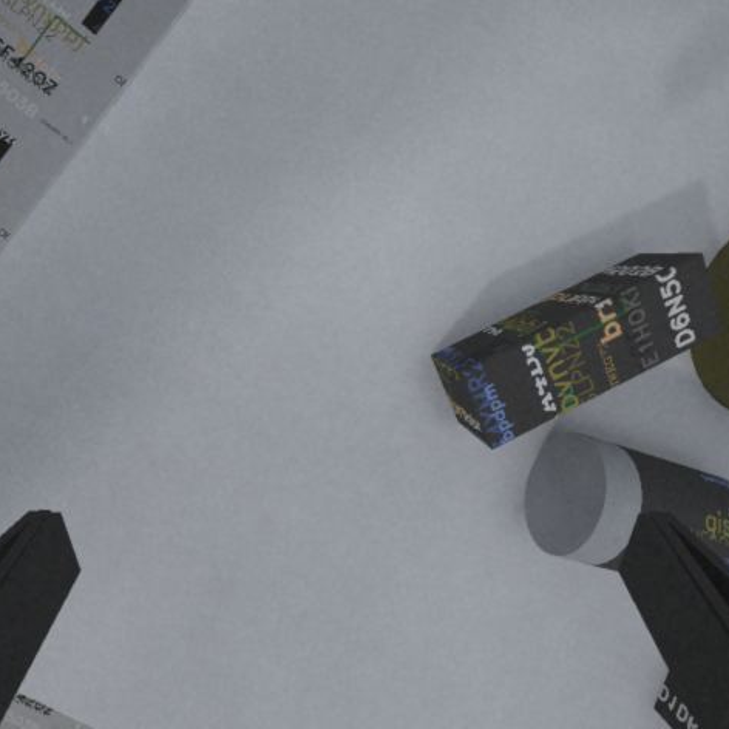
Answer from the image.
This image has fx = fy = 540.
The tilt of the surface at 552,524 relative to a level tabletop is 90°.
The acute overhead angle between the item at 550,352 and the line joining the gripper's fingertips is 25°.
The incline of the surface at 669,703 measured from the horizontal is 90°.
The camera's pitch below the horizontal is 74°.
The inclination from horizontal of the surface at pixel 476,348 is 90°.
